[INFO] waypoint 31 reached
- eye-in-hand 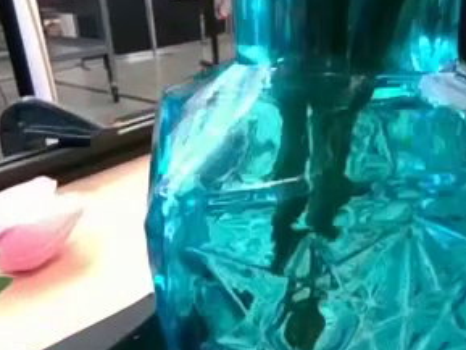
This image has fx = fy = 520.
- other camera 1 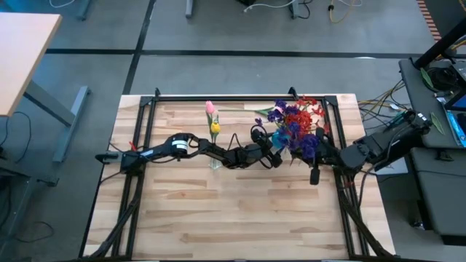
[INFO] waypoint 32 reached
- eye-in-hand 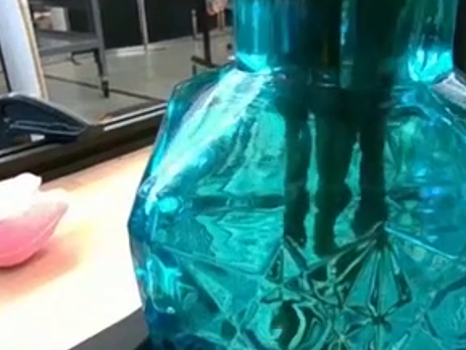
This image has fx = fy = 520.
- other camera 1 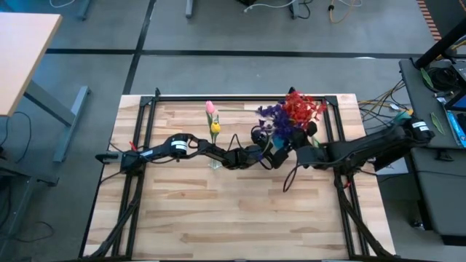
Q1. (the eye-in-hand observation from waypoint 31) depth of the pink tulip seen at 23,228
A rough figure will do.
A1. Roughly 222 millimetres from the viewpoint.

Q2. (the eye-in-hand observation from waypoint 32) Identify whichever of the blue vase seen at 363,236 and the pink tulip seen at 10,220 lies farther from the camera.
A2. The pink tulip sits farther back.

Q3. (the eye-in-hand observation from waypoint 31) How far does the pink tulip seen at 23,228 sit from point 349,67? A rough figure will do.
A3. About 181 millimetres, straight-line.

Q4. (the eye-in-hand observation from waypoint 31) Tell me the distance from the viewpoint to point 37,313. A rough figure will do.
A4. 200 millimetres or so.

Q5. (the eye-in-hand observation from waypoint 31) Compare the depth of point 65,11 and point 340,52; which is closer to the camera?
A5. It looks like point 340,52 is nearer.

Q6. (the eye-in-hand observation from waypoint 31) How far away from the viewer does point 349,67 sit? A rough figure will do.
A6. Point 349,67 sits about 76 millimetres away.

